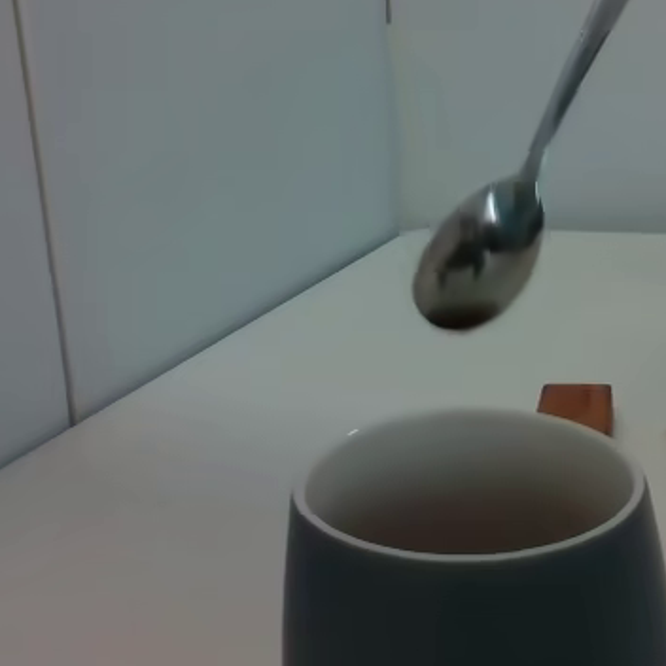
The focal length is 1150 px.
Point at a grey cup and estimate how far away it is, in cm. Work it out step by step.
Location: (562, 615)
Endpoints: (288, 553), (661, 553)
Span in pixels = 661 - 288 = 373 px
Actual span ≈ 8.0 cm
Distance = focal length · actual span / span in pixels = 1150 · 8.0 / 373 = 24.7 cm
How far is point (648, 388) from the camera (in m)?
0.54
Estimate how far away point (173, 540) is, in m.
0.44
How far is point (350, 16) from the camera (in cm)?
81.6
